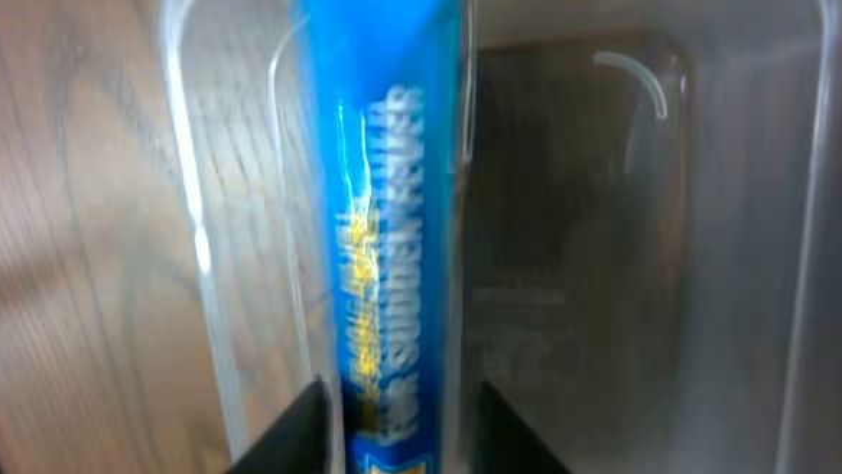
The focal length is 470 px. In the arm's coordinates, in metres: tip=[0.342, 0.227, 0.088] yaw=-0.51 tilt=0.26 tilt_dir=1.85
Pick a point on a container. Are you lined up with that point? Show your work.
Container: pixel (665, 226)
Going straight down, the gripper lands at: (445, 274)
Error right in the picture ≈ 0.079 m
Error up in the picture ≈ 0.025 m
Picture right, in the arm's axes = (cos(yaw), sin(yaw)) = (cos(-0.51), sin(-0.51)) = (0.873, -0.488)
Picture up, in the arm's axes = (-sin(yaw), cos(yaw)) = (0.488, 0.873)
Move = error right × picture right + error up × picture up = 0.079 × (0.873, -0.488) + 0.025 × (0.488, 0.873) = (0.081, -0.017) m
Goal = tip + move = (0.342, 0.227) + (0.081, -0.017) = (0.423, 0.210) m
Length of the move = √(0.081² + (-0.017)²) = 0.083 m
Lined up (within 0.02 m)? 0.083 ≥ 0.02, so no
